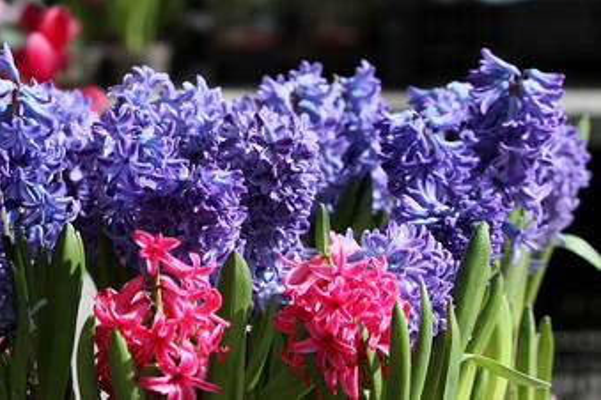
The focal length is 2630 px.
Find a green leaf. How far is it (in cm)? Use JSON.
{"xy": [472, 282], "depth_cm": 158.6}
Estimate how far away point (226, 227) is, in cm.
156.5
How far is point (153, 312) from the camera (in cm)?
152.6
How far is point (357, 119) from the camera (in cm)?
185.8
